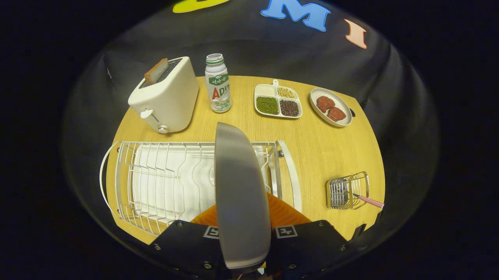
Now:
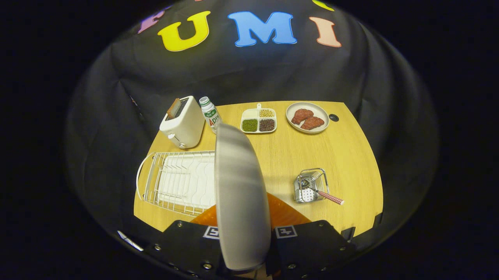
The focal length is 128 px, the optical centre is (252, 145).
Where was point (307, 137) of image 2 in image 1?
[333, 130]
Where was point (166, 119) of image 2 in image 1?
[141, 85]
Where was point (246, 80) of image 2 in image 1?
[259, 50]
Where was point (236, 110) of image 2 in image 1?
[244, 83]
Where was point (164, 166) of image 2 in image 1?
[135, 163]
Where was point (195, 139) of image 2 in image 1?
[183, 119]
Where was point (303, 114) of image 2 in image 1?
[326, 102]
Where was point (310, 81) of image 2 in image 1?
[327, 68]
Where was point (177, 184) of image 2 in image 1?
[160, 194]
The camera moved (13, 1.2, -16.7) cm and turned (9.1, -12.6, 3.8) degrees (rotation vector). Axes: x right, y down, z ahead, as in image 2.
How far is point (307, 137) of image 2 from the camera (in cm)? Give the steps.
Match in image 1: (333, 130)
Lens distortion: too large to triangulate
Depth by eye ≈ 48.2 cm
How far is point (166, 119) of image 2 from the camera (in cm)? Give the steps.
Match in image 1: (141, 85)
Lens distortion: too large to triangulate
Depth by eye ≈ 41.8 cm
